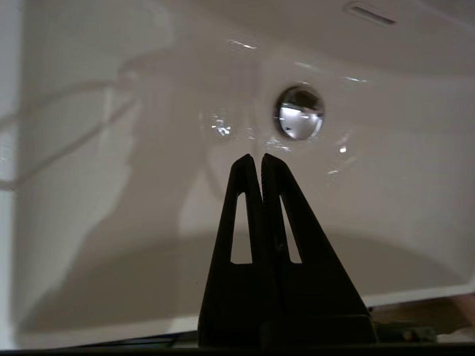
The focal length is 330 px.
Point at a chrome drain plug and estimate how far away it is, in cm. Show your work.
Location: (299, 111)
Opposite edges: (296, 140), (302, 85)
Size in pixels = sqrt((302 - 296)^2 + (140 - 85)^2) = 55 px
Actual size ≈ 6.6 cm
Distance from the camera = focal length * actual size / size in pixels = 330 * 6.6 / 55 = 39.6 cm
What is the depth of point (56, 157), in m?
0.260
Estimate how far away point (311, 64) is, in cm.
38.3
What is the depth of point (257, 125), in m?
0.371
